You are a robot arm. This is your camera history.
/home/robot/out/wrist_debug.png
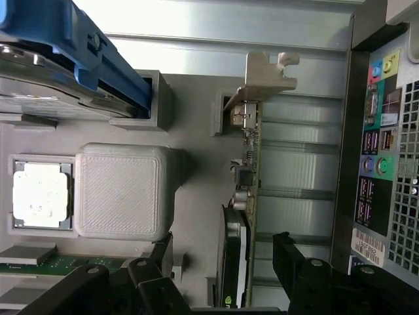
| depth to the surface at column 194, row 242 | 9 inches |
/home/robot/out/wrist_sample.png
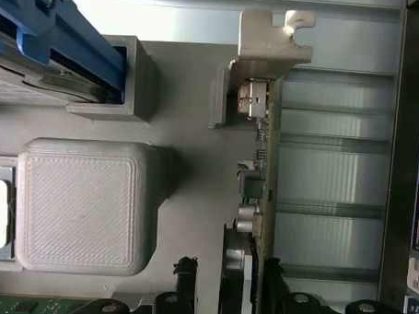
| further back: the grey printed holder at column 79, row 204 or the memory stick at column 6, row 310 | the memory stick |
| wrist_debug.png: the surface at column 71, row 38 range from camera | 3 inches |
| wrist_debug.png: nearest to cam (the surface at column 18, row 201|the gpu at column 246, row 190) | the gpu at column 246, row 190 |
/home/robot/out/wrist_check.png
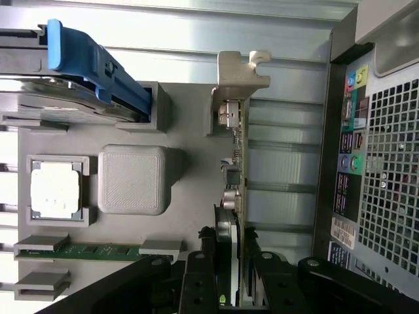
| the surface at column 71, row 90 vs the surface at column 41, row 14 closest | the surface at column 71, row 90 |
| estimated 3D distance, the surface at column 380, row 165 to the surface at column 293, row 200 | 3 inches |
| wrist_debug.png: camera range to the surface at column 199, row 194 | 9 inches |
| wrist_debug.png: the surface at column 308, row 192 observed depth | 9 inches |
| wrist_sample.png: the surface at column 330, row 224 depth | 9 inches |
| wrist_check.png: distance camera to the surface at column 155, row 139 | 9 inches |
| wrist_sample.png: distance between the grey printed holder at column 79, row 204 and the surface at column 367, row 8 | 8 inches |
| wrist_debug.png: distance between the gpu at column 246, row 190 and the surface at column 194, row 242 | 4 inches |
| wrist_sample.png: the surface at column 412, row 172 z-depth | 8 inches |
